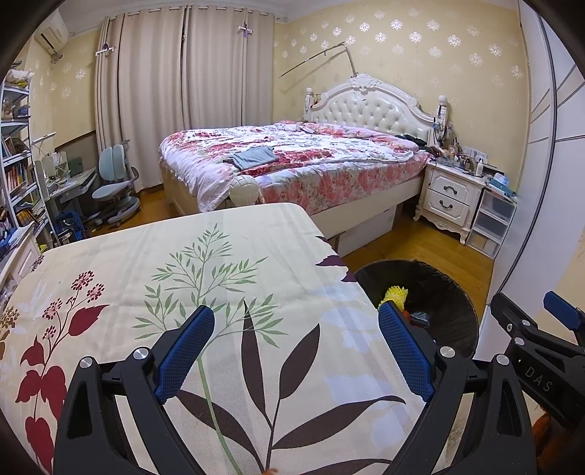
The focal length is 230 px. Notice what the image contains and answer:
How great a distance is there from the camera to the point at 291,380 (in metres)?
0.18

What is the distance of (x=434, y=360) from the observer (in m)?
0.07

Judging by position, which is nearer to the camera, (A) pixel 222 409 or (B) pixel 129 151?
(A) pixel 222 409

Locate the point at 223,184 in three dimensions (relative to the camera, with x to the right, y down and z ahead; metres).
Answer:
(-0.233, -0.201, 0.697)

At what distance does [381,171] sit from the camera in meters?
1.14

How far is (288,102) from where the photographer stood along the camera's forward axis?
2951 mm

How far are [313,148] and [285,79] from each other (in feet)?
8.84

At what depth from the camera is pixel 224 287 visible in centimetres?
27.4

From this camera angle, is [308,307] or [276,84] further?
[276,84]

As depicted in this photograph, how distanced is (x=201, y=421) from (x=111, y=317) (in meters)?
0.19

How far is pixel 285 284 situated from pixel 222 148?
106.2 centimetres

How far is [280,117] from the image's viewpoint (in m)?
3.08

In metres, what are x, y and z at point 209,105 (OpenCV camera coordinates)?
(-1.100, -1.825, 2.357)

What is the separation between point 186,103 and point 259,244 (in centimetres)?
282.9

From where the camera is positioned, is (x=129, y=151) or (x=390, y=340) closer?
(x=390, y=340)

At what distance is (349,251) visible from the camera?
4.542ft

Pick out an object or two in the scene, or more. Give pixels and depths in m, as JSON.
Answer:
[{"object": "bin", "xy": [439, 292], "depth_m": 0.398}, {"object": "leaf-patterned tablecloth", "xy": [165, 270], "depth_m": 0.295}, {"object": "desk chair", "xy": [115, 183], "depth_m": 1.806}]

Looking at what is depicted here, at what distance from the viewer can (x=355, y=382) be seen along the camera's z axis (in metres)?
0.18
